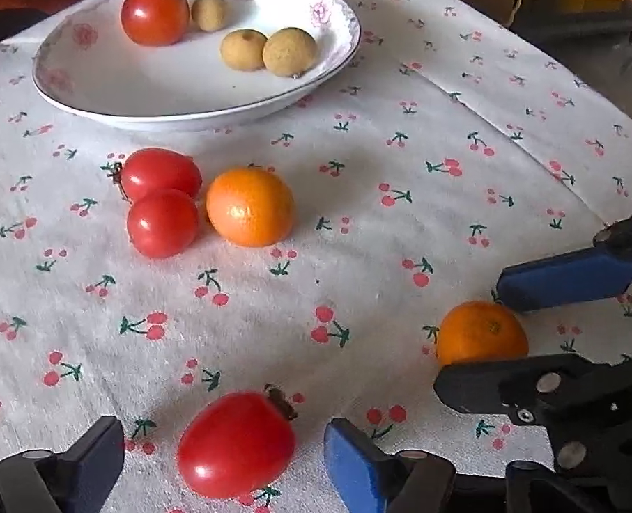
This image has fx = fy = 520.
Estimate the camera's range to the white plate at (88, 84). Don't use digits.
Two hundred sixty-eight millimetres.
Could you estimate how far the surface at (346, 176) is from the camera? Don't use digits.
Two hundred forty-three millimetres.
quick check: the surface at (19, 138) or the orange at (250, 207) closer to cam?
The orange at (250, 207).
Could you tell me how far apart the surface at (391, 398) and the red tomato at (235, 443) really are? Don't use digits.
Sixty-four millimetres.
